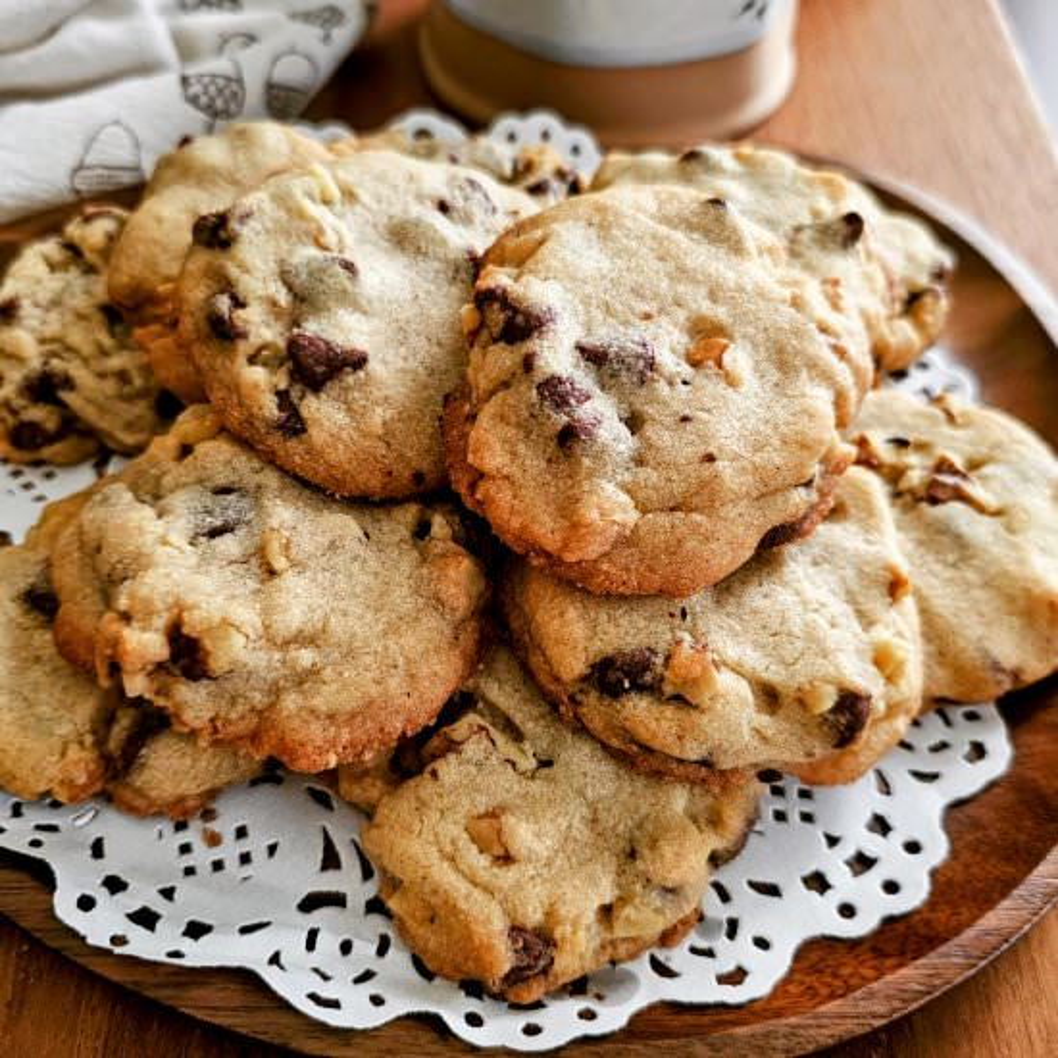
**Question:** Estimate the camera's range to the chocolate chip cookie located at (266, 603). Answer in millimetres. Just the number.
**Answer:** 312

**Question:** what is distance of the chocolate chip located at (320, 358) to the camera
Answer in millimetres. Just the number.
**Answer:** 323

**Question:** What's the depth to the surface at (891, 678) (millimetres)? Just the number.
**Answer:** 327

**Question:** Does the surface at (243, 347) sit beyond the 600 millimetres mark from the camera?
**Answer:** No

**Question:** Distance of the surface at (335, 351) from the lens (millimetres)? Just the number.
**Answer:** 324

**Question:** Tell me the distance between the camera and the surface at (231, 293). Answer in millimetres. Just the number.
**Answer:** 329

**Question:** Judging from the image, how far is the chocolate chip located at (320, 358) from the chocolate chip cookie located at (266, 603) (millimetres)? Just the number.
**Answer:** 42

